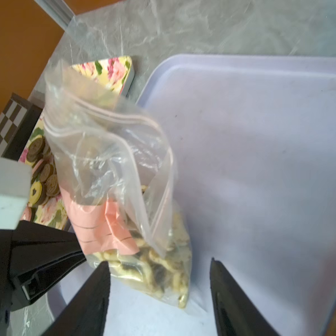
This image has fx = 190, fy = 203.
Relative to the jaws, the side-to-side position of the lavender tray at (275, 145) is 9 centimeters right.
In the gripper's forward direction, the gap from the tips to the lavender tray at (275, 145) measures 8 centimeters.
